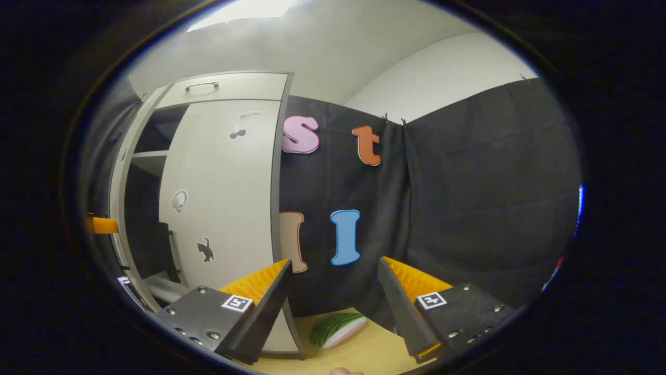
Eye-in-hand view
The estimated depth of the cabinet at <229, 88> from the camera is 298 mm.
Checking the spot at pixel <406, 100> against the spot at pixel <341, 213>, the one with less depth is the spot at pixel <341, 213>.
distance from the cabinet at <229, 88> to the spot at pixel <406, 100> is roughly 1359 mm
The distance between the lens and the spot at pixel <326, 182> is 757 mm.
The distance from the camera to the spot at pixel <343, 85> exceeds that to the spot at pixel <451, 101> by 884 mm.
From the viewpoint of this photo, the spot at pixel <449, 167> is 722 mm away.
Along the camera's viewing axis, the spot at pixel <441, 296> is 61 mm out.
